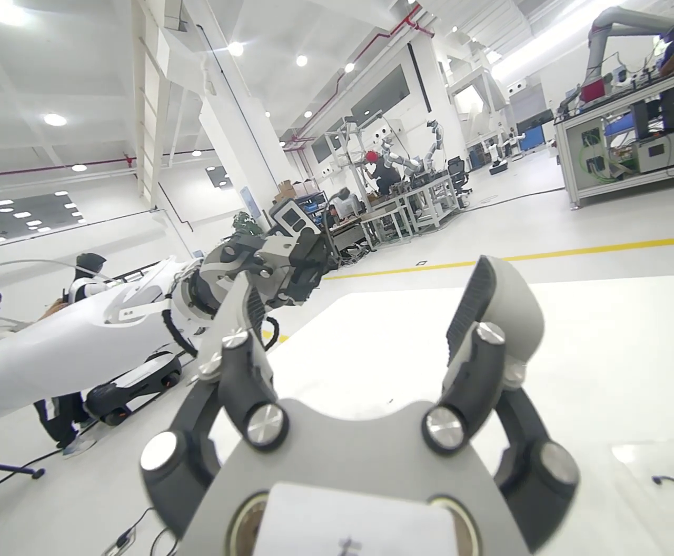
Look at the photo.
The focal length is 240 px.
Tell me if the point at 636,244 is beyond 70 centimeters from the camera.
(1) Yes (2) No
1
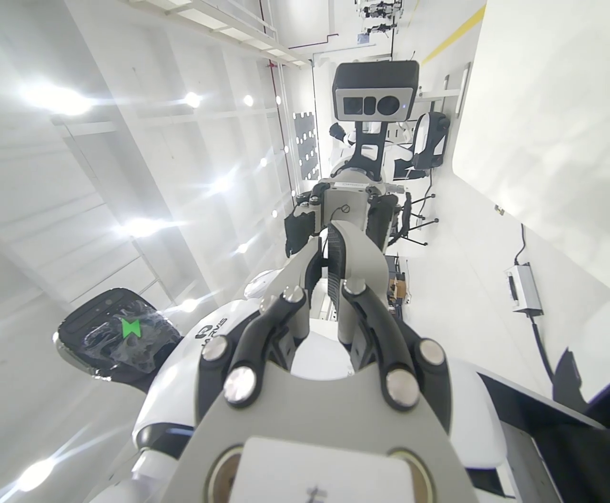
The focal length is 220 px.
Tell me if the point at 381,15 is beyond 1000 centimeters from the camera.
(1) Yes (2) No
2
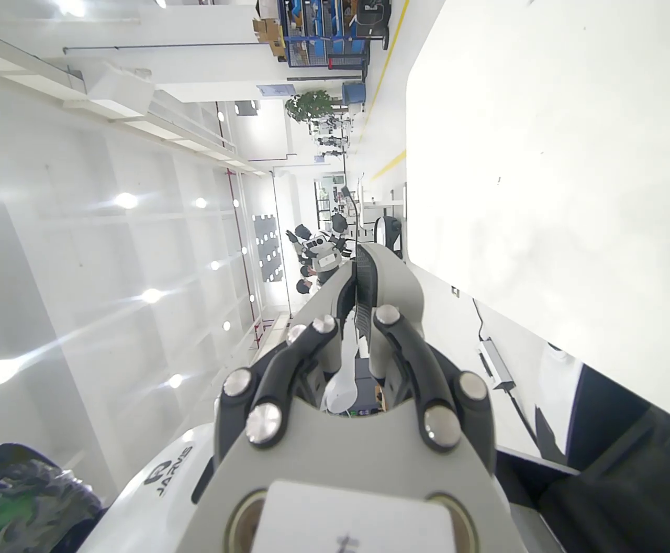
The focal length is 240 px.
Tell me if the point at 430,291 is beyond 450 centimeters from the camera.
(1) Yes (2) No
2
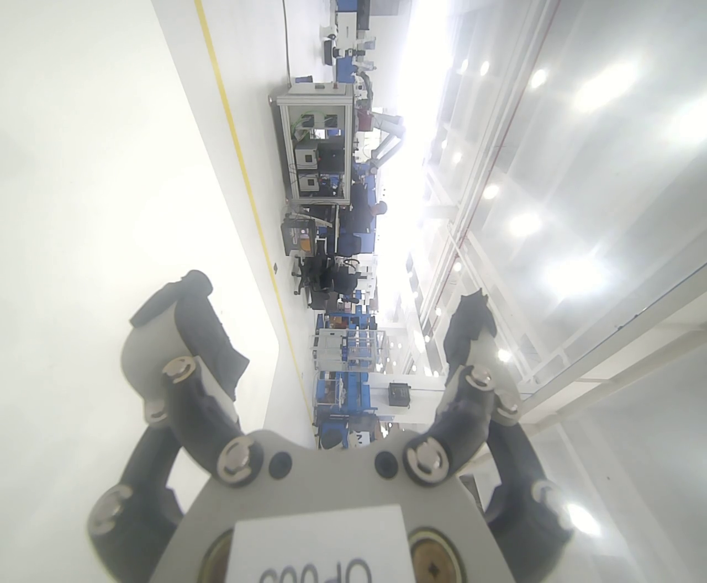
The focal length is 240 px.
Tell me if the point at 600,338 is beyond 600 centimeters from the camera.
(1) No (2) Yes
1
